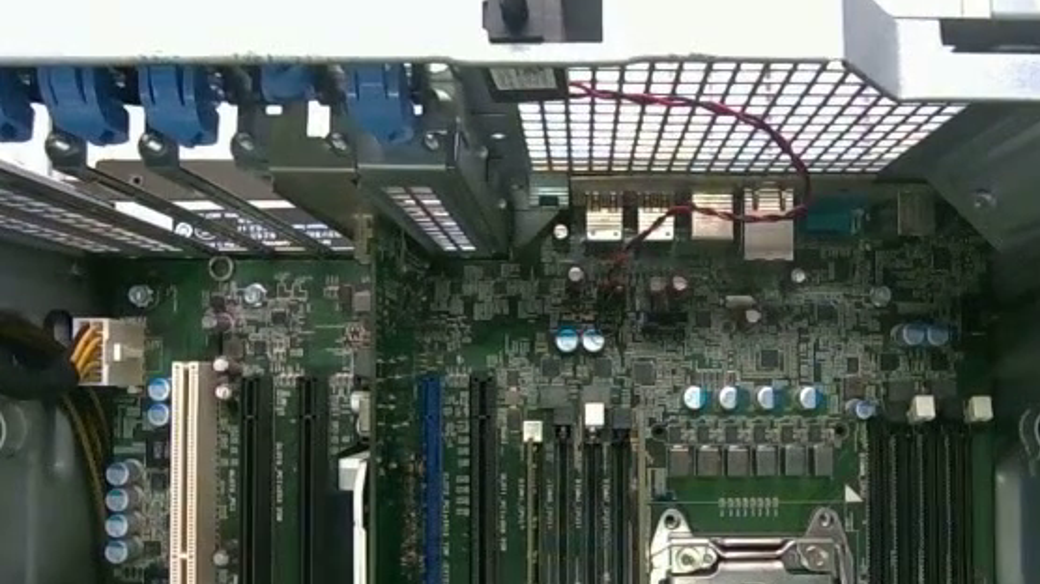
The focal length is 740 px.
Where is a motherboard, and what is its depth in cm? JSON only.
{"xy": [472, 468], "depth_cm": 26.5}
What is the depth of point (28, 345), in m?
0.22
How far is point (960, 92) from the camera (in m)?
0.14
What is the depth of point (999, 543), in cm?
27.0
